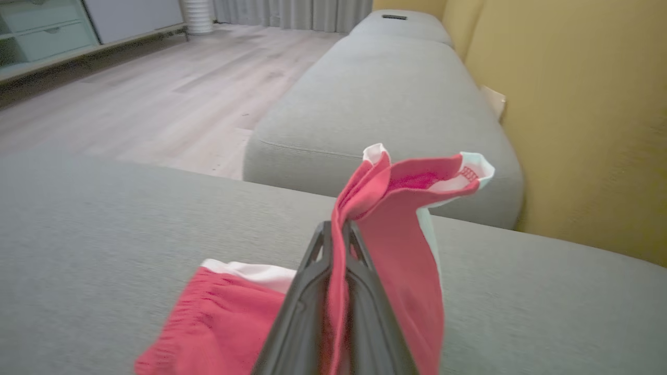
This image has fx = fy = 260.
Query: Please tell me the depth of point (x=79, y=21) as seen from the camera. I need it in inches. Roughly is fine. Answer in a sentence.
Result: Seen from the camera, point (x=79, y=21) lies at a depth of 62 inches.
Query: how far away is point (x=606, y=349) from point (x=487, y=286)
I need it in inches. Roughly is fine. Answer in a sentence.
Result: Measured in 3D, the distance from point (x=487, y=286) to point (x=606, y=349) is 4 inches.
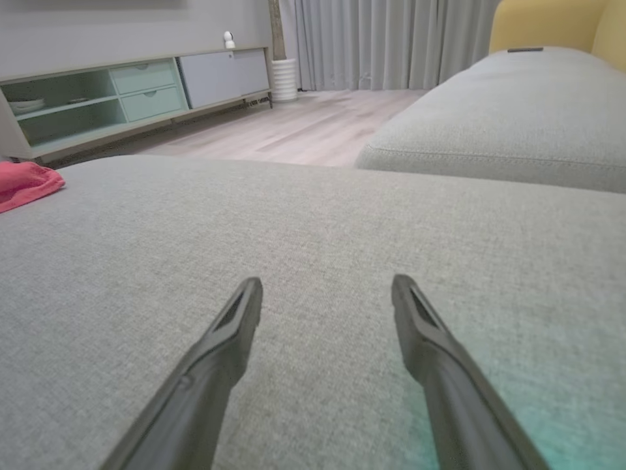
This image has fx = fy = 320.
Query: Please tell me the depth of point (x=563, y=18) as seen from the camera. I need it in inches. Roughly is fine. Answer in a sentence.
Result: Seen from the camera, point (x=563, y=18) lies at a depth of 78 inches.
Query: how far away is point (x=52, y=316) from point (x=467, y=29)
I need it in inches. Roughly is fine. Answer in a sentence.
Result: Measured in 3D, the distance from point (x=467, y=29) to point (x=52, y=316) is 151 inches.
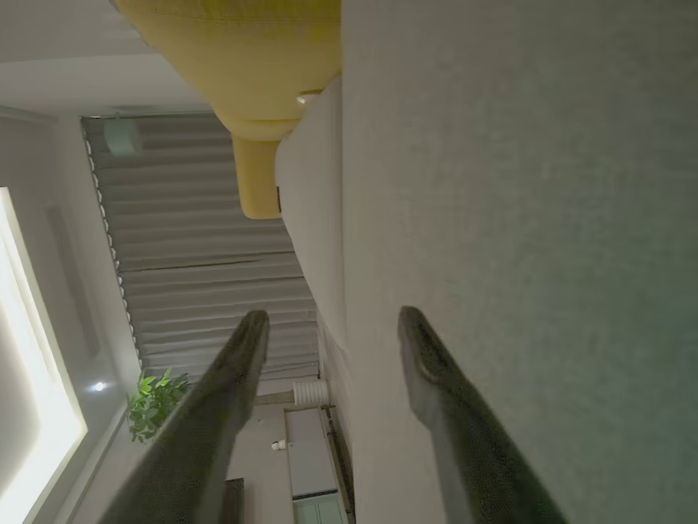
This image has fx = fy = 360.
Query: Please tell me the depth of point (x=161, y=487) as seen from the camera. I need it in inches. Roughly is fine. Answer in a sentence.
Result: Seen from the camera, point (x=161, y=487) lies at a depth of 2 inches.
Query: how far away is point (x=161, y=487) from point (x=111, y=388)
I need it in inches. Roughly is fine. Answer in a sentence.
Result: Measured in 3D, the distance from point (x=111, y=388) to point (x=161, y=487) is 194 inches.
